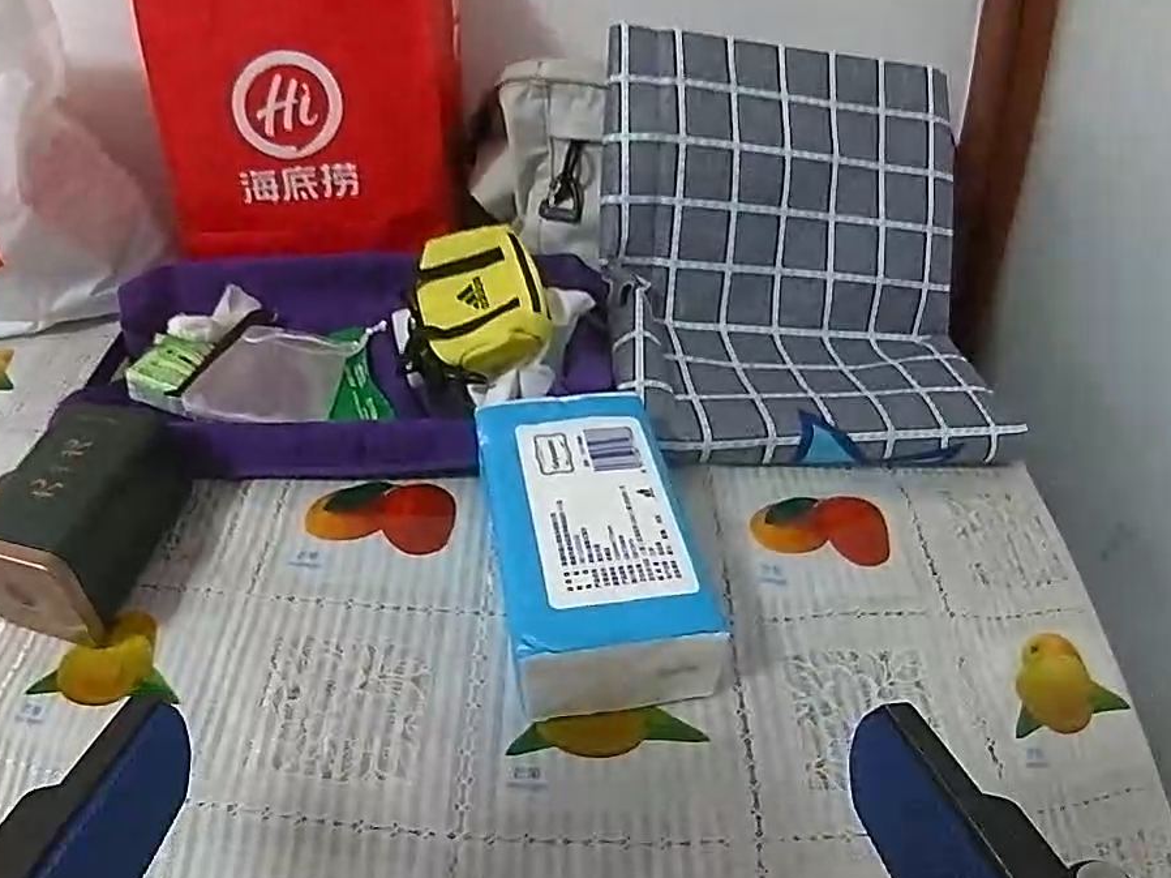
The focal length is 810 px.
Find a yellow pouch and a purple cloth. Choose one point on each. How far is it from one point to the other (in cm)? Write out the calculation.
Yellow pouch: at (480, 303), depth ≈ 48.4 cm
Purple cloth: at (311, 440), depth ≈ 44.1 cm
Gap in the image plane ≈ 12.6 cm
Depth gap = 48.4 - 44.1 = 4.3 cm
Distance = sqrt(gap in the image plane^2 + depth gap^2) = sqrt(12.6^2 + 4.3^2) = 13.3 cm
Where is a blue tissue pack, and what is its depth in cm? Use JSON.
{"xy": [597, 544], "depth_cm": 34.7}
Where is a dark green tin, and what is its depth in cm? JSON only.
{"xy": [76, 525], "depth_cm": 35.0}
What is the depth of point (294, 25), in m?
0.490
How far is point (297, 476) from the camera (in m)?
0.459
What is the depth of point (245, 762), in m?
0.327
